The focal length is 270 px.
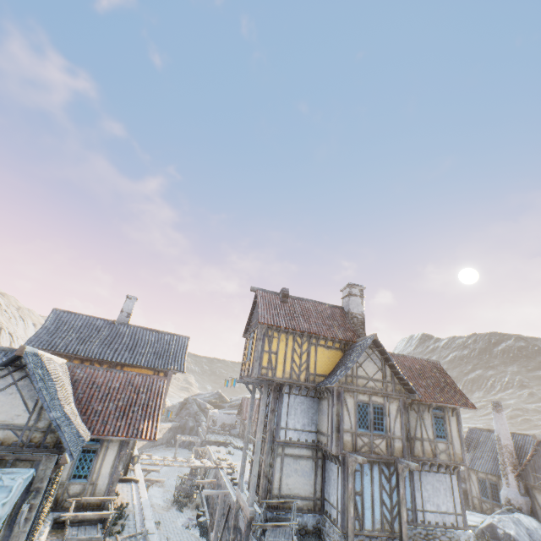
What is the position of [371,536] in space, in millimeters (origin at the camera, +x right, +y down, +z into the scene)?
(4580, 12055, 12266)

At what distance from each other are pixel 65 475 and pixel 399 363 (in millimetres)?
19423

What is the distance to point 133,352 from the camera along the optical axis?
19984mm

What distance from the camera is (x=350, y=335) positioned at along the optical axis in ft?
58.2

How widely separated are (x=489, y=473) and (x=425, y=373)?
37.1 feet

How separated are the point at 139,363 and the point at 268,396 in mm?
9542

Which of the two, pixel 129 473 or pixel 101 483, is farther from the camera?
pixel 129 473

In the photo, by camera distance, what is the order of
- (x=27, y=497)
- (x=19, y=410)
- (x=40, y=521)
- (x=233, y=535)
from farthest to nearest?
(x=233, y=535), (x=40, y=521), (x=19, y=410), (x=27, y=497)

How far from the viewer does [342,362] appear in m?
16.1

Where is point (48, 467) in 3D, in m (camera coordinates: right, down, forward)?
(-7.01, 6.21, 8.55)

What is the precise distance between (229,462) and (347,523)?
57.2ft

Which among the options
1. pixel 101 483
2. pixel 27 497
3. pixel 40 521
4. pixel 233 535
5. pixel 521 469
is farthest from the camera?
pixel 521 469

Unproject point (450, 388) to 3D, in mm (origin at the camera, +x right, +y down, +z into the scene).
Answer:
(11676, 7629, 17500)

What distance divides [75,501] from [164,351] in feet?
34.4

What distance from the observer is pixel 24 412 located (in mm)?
8898

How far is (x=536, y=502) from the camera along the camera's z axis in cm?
1789

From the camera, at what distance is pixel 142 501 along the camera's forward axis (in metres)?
14.6

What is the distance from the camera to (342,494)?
41.5 feet

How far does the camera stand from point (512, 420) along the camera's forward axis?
212 ft

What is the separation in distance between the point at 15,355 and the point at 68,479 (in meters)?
7.58

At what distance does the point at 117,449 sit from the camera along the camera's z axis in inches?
526

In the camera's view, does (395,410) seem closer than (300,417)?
Yes

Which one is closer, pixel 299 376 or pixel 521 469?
pixel 299 376
